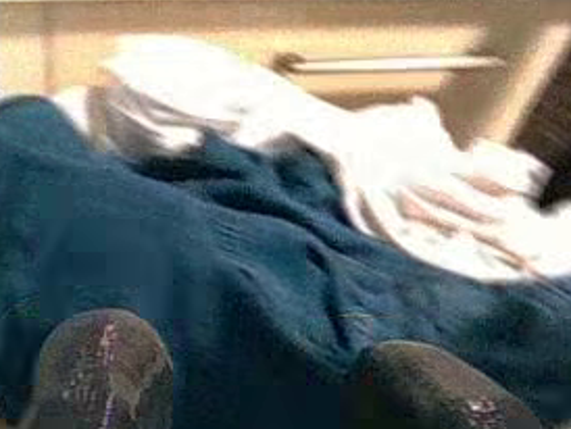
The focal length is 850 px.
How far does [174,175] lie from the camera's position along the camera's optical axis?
403mm

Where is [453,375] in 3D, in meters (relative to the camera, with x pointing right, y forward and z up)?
(0.017, 0.086, -0.016)

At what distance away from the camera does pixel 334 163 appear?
466 mm

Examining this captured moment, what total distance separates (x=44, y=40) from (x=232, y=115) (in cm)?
22.4

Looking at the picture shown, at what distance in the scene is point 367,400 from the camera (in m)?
0.10

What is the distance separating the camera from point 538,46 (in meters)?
0.76

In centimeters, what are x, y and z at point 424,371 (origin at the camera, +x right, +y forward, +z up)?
(1.4, 8.7, -1.6)

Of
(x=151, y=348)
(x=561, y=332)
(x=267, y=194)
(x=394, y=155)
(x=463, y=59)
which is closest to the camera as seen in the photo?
(x=151, y=348)

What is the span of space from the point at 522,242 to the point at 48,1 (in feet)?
1.19

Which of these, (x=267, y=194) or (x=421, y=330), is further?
(x=267, y=194)

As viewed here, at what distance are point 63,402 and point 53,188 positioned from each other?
10.00 inches

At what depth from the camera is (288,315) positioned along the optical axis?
27.4 cm

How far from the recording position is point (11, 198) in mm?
314

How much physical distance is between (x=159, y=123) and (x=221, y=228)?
135 millimetres

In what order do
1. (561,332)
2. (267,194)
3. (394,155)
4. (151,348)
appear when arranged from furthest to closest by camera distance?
(394,155) → (267,194) → (561,332) → (151,348)

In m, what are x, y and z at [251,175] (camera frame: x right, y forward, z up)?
(-0.017, 0.406, 0.018)

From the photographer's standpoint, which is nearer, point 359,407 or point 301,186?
point 359,407

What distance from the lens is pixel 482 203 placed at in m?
0.48

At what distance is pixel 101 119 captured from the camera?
43.7 cm

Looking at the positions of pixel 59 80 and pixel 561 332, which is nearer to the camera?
pixel 561 332

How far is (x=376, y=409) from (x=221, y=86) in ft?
1.30

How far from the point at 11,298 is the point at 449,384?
0.801 ft

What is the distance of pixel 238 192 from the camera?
1.266 feet
